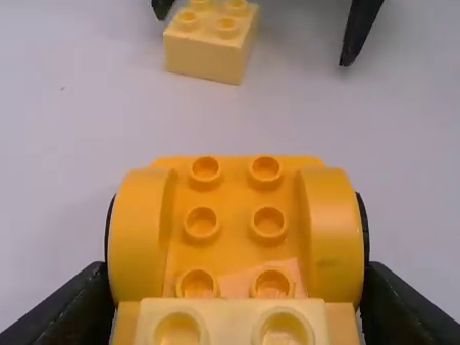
You're looking through the wrist camera. How would you move to aim straight at the paler yellow block near (x=211, y=33)?
Options: left by 1 centimetre, down by 4 centimetres | left by 1 centimetre, up by 4 centimetres

left by 1 centimetre, up by 4 centimetres

The paler yellow block near (x=211, y=33): still ahead of the fingertips after they advance 14 centimetres in the direction they face?
Options: No | Yes

No

Find the distance between the pale yellow block near (x=249, y=341) and the camera.
Options: 11 centimetres | 6 centimetres

6 centimetres

